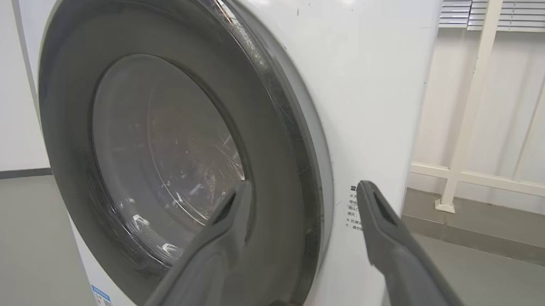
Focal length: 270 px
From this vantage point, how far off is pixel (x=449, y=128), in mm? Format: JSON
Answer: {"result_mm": 1141}
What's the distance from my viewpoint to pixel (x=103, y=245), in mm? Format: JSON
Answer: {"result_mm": 492}
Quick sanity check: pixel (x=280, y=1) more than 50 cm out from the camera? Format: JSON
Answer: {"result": false}
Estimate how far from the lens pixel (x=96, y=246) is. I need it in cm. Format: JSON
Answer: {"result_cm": 49.7}
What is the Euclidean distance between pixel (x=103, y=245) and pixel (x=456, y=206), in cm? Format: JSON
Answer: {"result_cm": 133.6}
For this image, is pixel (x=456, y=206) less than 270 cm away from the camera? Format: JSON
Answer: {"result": true}
